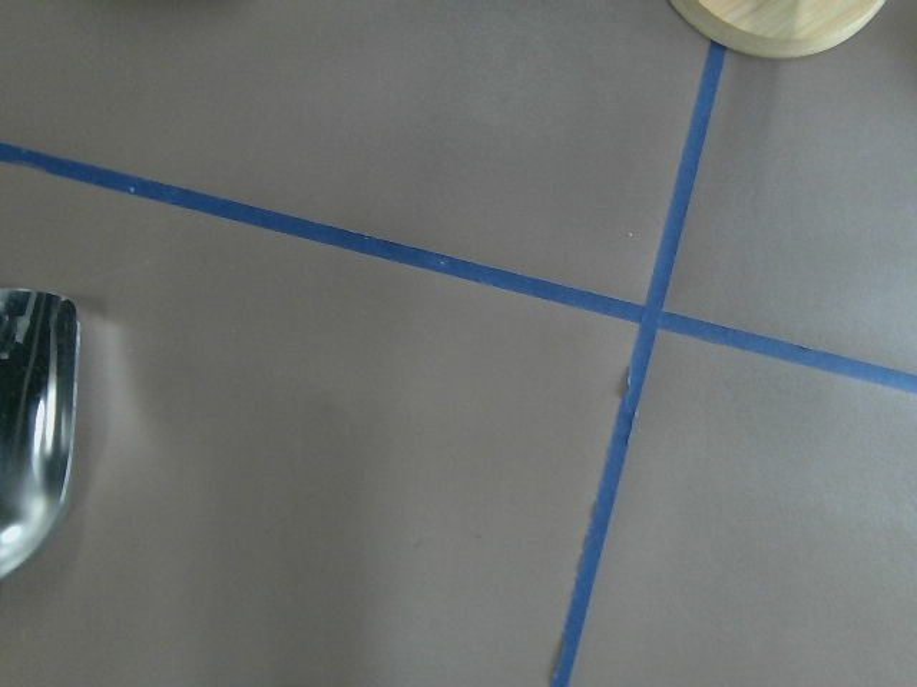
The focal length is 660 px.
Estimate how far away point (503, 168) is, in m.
0.36
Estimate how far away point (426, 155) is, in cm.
35.9
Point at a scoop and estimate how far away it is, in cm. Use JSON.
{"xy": [39, 325], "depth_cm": 33.4}
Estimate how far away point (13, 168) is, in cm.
34.9
